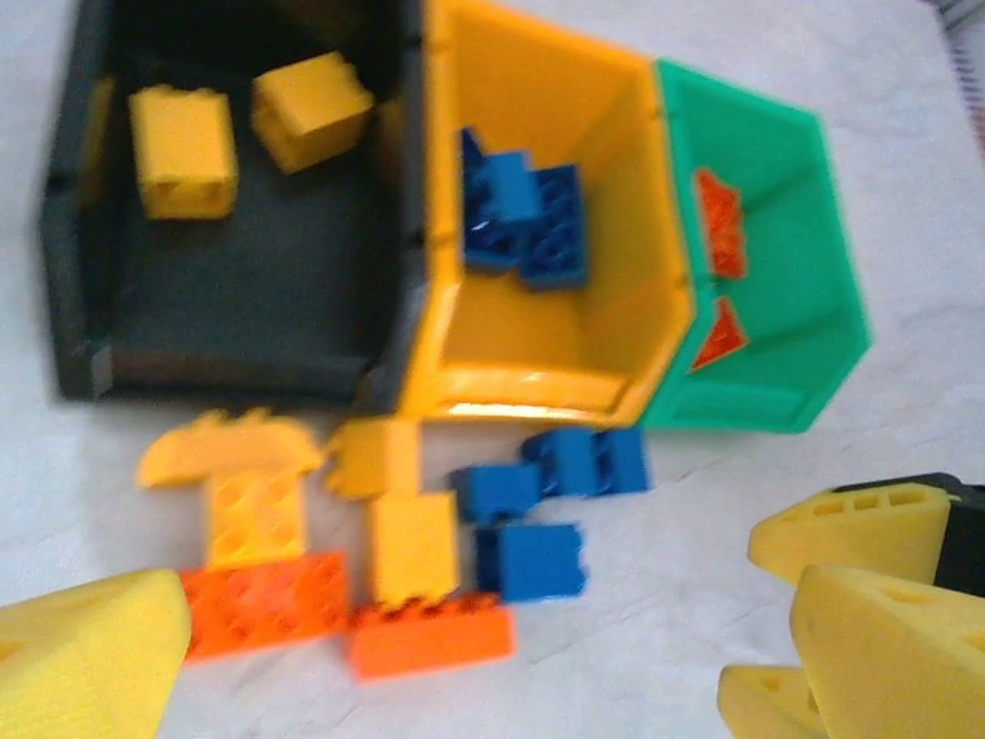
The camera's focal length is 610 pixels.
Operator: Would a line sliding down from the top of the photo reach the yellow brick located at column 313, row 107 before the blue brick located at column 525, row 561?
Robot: yes
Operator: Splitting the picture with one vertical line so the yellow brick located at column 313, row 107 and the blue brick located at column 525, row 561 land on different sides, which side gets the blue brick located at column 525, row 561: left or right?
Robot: right
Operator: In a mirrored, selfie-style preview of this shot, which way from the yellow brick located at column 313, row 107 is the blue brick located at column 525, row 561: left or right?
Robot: left
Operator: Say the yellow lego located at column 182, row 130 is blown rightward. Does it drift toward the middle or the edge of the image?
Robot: the middle
